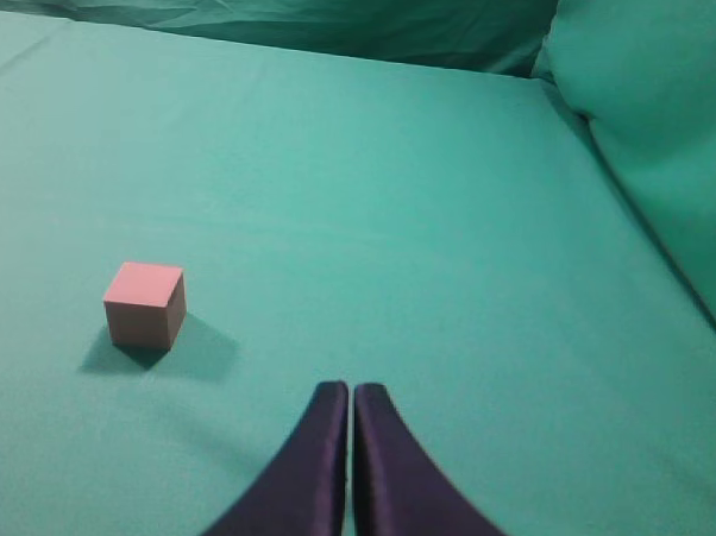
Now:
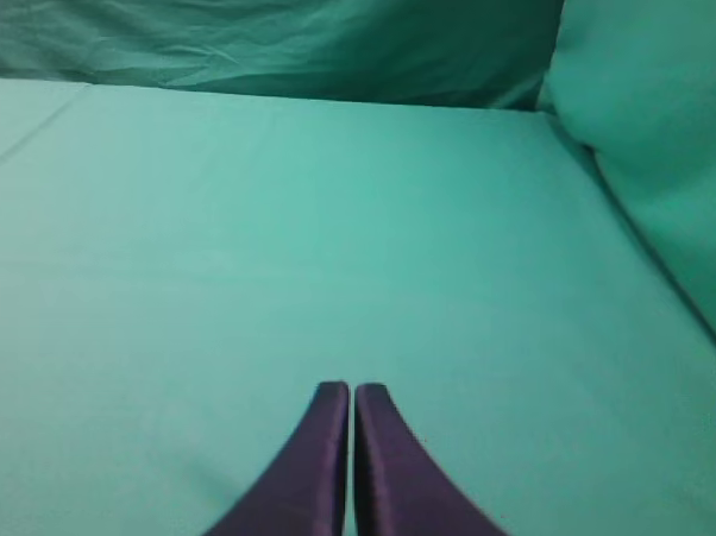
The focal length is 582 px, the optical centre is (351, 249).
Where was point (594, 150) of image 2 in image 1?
[588, 118]
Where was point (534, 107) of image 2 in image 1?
[530, 74]
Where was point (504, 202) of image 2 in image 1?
[498, 164]
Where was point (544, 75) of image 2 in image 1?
[542, 40]
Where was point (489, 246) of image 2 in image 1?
[482, 206]
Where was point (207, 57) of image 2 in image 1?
out of view
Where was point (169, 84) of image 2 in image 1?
[154, 26]
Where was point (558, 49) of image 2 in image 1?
[558, 14]
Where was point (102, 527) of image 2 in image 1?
[76, 462]
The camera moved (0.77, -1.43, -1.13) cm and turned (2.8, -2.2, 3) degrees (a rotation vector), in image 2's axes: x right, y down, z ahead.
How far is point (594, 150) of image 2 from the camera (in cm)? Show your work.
Match in image 1: (588, 118)
Lens distortion: small
With the camera's turn undone = (588, 118) rotated by (-2.8, 2.2, -3) degrees = (605, 133)
Disparity in y = 133 − 150 = -17 px
Pixels from centre = 133 − 249 = -116 px
Depth = (focal length × move down − pixels from centre × move ahead) / disparity = (582 × (-1.43) − (-116) × (-1.13)) / (-17) = (-832.26 − 131.08) / (-17) = -963.34 / (-17) = 56.7 cm
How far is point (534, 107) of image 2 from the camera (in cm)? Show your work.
Match in image 1: (530, 74)
Lens distortion: small
With the camera's turn undone = (530, 74) rotated by (-2.8, 2.2, -3) degrees = (543, 93)
Disparity in y = 93 − 107 = -14 px
Pixels from centre = 93 − 249 = -156 px
Depth = (focal length × move down − pixels from centre × move ahead) / disparity = (582 × (-1.43) − (-156) × (-1.13)) / (-14) = (-832.26 − 176.28) / (-14) = -1008.54 / (-14) = 72.0 cm
